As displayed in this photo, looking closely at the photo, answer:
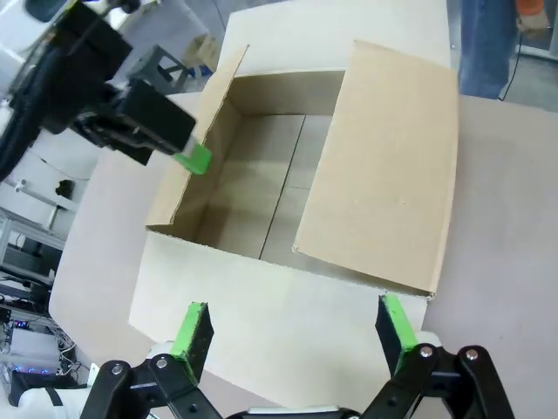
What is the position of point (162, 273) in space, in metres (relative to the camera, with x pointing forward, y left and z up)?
(0.365, 0.144, -0.068)

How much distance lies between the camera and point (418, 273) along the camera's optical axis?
0.236 m

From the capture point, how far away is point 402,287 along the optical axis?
0.807 feet

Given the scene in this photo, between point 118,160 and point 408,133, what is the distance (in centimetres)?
63.0

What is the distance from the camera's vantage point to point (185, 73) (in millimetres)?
2094

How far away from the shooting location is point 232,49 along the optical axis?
43.6 cm

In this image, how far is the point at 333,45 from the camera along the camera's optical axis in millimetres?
360

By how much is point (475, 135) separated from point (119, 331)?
644 mm

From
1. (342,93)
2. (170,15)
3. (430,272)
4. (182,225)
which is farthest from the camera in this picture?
(170,15)

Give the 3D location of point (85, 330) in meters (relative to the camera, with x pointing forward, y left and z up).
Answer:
(0.526, 0.396, -0.228)

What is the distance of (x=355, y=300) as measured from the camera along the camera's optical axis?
0.261 m

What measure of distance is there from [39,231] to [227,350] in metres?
1.840

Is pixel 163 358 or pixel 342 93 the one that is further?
pixel 342 93

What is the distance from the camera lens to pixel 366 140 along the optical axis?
0.270m

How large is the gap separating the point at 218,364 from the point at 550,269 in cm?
39.1

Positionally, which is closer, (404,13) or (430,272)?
(430,272)

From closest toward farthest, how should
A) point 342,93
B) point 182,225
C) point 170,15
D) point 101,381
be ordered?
point 101,381
point 342,93
point 182,225
point 170,15

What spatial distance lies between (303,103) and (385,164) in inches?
8.94

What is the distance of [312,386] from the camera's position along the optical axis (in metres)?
0.255

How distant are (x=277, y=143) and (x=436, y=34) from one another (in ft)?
0.913

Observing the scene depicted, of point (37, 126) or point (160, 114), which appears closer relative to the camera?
point (37, 126)

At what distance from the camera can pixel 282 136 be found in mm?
475

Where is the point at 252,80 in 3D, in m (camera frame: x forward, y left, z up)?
(0.424, 0.040, 0.197)
